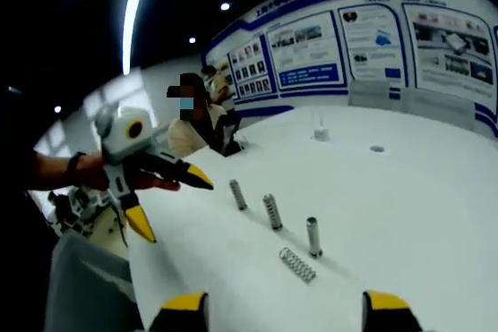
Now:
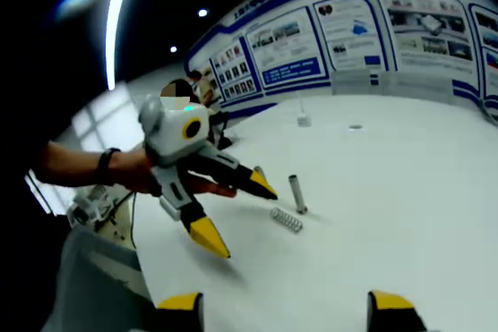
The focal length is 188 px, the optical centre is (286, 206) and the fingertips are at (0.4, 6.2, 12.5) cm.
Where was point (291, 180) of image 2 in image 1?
[310, 222]
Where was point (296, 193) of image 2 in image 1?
[311, 235]
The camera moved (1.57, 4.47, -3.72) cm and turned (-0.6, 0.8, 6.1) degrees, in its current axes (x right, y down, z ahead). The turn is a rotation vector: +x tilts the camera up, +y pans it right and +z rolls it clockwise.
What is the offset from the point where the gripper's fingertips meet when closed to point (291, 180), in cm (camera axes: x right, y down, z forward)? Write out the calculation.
Same point in image 1: (310, 222)
Lens distortion: small
Without the rotation = (310, 222) rotated by (0.6, -0.8, -6.1) degrees = (309, 218)
Shift in y = 218 − 180 = 38 px
Pixels from centre = 218 − 206 = 12 px
Depth = (focal length × move down − pixels from centre × move ahead) / shift = (188 × 4.47 − 12 × (-3.72)) / 38 = (840.36 − (-44.64)) / 38 = 885 / 38 = 23.3 cm
Right of the camera = (x − centre x) × depth / focal length = (291 − 286) × 23.3 / 188 = 0.6 cm
Down from the camera = (y − centre y) × depth / focal length = (180 − 206) × 23.3 / 188 = -3.2 cm
From the fingertips = (right, down, depth) − fingertips = (0.6, -3.2, 23.3) − (0.4, 6.2, 12.5) = (0.2, -9.4, 10.8) cm
Between the fingers? no
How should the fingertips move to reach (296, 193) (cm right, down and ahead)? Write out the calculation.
Same point in image 1: (311, 235)
Lens distortion: small
Without the rotation = (311, 235) rotated by (0.6, -0.8, -6.1) degrees = (311, 230)
Shift in y = 230 − 193 = 37 px
Pixels from centre = 230 − 206 = 24 px
Depth = (focal length × move down − pixels from centre × move ahead) / shift = (188 × 4.47 − 24 × (-3.72)) / 37 = (840.36 − (-89.28)) / 37 = 929.64 / 37 = 25.1 cm
Right of the camera = (x − centre x) × depth / focal length = (296 − 286) × 25.1 / 188 = 1.3 cm
Down from the camera = (y − centre y) × depth / focal length = (193 − 206) × 25.1 / 188 = -1.7 cm
From the fingertips = (right, down, depth) − fingertips = (1.3, -1.7, 25.1) − (0.4, 6.2, 12.5) = (0.9, -7.9, 12.6) cm
Between the fingers? no
